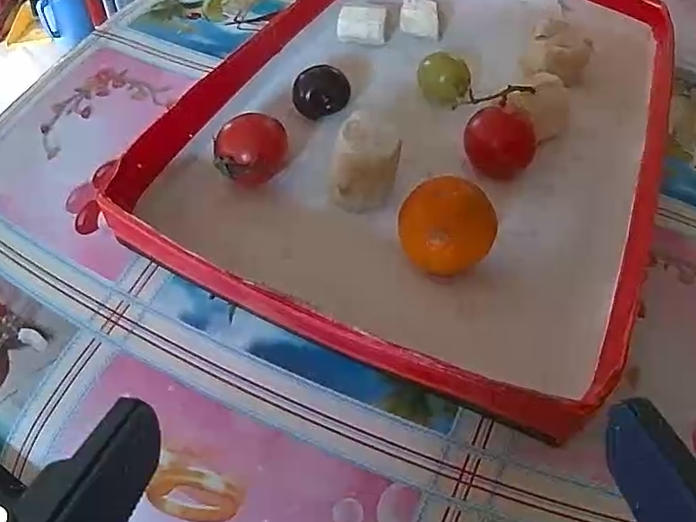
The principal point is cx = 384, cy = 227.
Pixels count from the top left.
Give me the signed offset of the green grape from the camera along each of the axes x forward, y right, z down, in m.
0.255, 0.031, -0.080
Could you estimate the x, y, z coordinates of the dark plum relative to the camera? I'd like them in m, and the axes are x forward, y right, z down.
0.248, -0.028, -0.070
